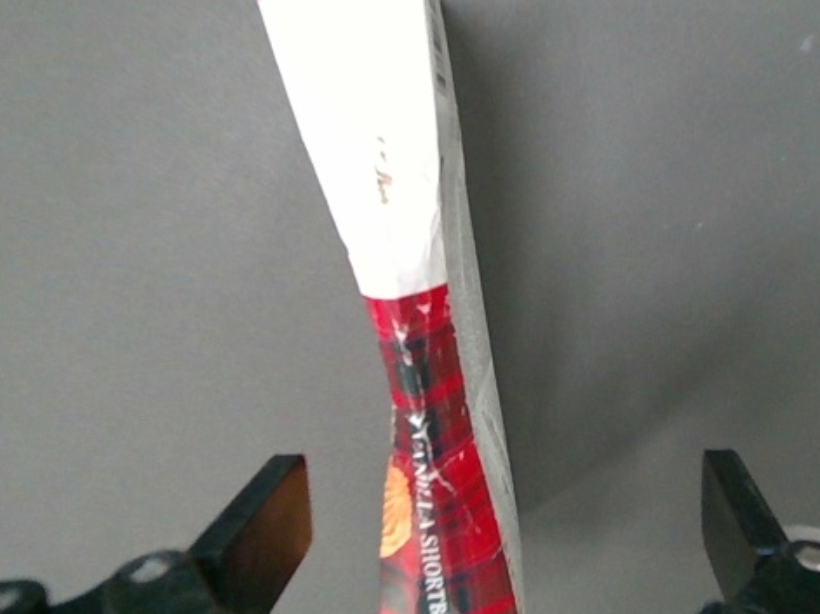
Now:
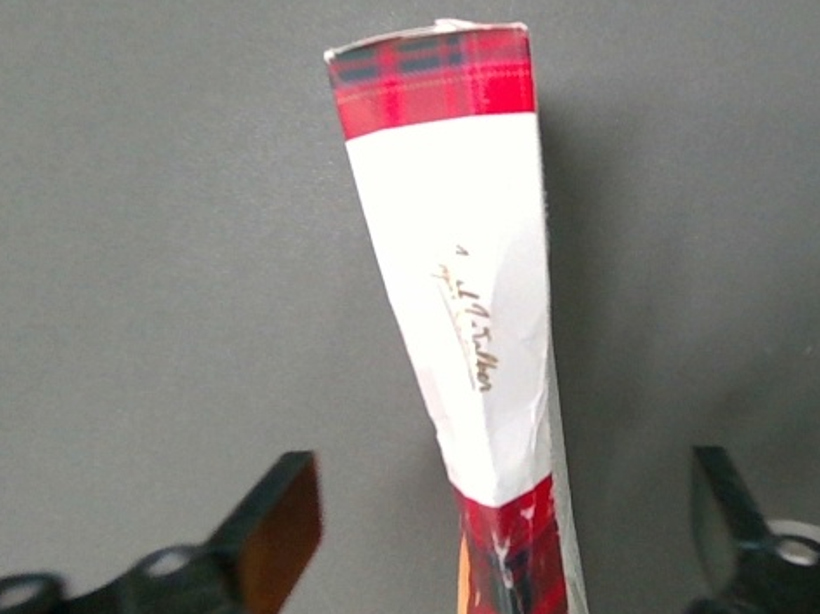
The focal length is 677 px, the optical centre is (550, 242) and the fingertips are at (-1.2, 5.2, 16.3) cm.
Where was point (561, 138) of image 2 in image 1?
[473, 40]
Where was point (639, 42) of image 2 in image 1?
out of view
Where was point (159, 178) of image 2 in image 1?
[95, 80]
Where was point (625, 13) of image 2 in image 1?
out of view
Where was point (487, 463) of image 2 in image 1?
[388, 267]
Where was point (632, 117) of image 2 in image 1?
[537, 18]
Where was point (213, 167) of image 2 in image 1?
[147, 69]
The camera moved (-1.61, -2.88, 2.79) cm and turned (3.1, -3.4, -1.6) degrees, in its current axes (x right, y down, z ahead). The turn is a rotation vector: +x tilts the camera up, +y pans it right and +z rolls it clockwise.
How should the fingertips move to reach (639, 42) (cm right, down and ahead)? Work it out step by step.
Match in image 1: out of view, so can't triangulate
Depth ≈ 23.5 cm
Right of the camera = (x - centre x) · depth / focal length = (639 - 550) · 23.5 / 677 = 3.1 cm
Down from the camera = (y - centre y) · depth / focal length = (42 - 242) · 23.5 / 677 = -6.9 cm
From the fingertips = (right, down, depth) - fingertips = (3.1, -6.9, 23.5) - (-1.2, 5.2, 16.3) = (4.3, -12.1, 7.2) cm
Would closing now pinch that exact spot? no
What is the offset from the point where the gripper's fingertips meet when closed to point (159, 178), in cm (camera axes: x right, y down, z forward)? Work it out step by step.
Match in image 1: (95, 80)
Lens distortion: small
Corrected for the turn = (95, 80) rotated by (-3.1, 3.4, 1.6) degrees = (160, 112)
Shift in y = 112 - 178 = -66 px
Pixels from centre = 112 - 242 = -130 px
Depth = (focal length · move down - pixels from centre · move ahead) / shift = (677 · (-2.88) - (-130) · 2.79) / (-66) = (-1949.76 - (-362.7)) / (-66) = -1587.06 / (-66) = 24.0 cm
Right of the camera = (x - centre x) · depth / focal length = (159 - 550) · 24.0 / 677 = -13.9 cm
Down from the camera = (y - centre y) · depth / focal length = (178 - 242) · 24.0 / 677 = -2.3 cm
From the fingertips = (right, down, depth) - fingertips = (-13.9, -2.3, 24.0) - (-1.2, 5.2, 16.3) = (-12.7, -7.5, 7.7) cm
Would closing now pinch that exact spot? no
